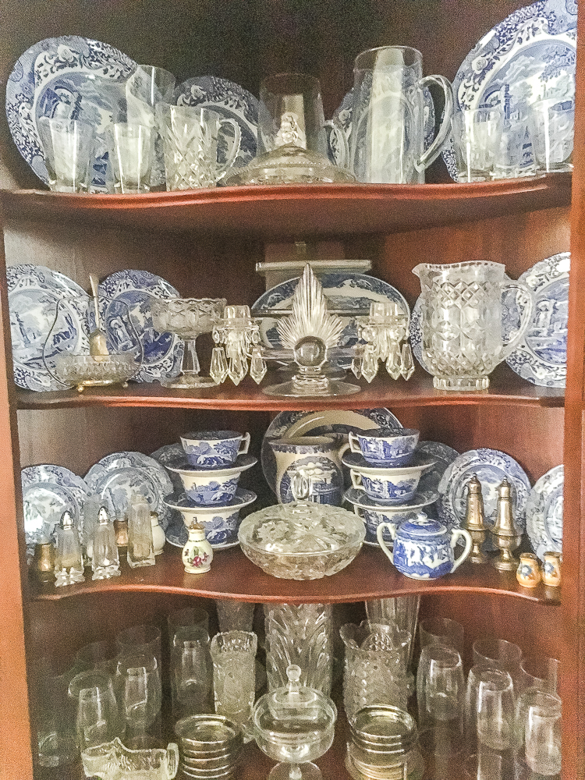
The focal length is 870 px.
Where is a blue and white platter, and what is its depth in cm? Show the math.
Position in the image: (338, 301)
Edge pixels: (255, 315), (402, 295)
Apparent size = sqrt((402 - 255)^2 + (315 - 295)^2) = 148 px
Actual size ≈ 28.1 cm
Distance from the camera = focal length * actual size / apparent size = 870 * 28.1 / 148 = 165.2 cm
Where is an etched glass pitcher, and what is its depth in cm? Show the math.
Position in the image: (467, 321)
Edge pixels: (459, 388), (473, 260)
Apparent size = sqrt((473 - 459)^2 + (388 - 260)^2) = 129 px
Actual size ≈ 20.9 cm
Distance from the camera = focal length * actual size / apparent size = 870 * 20.9 / 129 = 141.0 cm
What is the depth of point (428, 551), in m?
1.423
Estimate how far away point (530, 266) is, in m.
1.507
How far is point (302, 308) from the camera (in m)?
1.481
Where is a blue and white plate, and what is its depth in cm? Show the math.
Position in the image: (67, 94)
Edge pixels: (20, 152), (108, 44)
Apparent size = sqrt((108 - 20)^2 + (152 - 44)^2) = 139 px
Actual size ≈ 24.0 cm
Distance from the camera = focal length * actual size / apparent size = 870 * 24.0 / 139 = 150.2 cm
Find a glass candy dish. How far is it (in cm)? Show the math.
Position in the image: (302, 537)
Edge pixels: (238, 538), (364, 537)
Apparent size = sqrt((364 - 238)^2 + (538 - 537)^2) = 126 px
Actual size ≈ 21.3 cm
Distance from the camera = focal length * actual size / apparent size = 870 * 21.3 / 126 = 147.1 cm
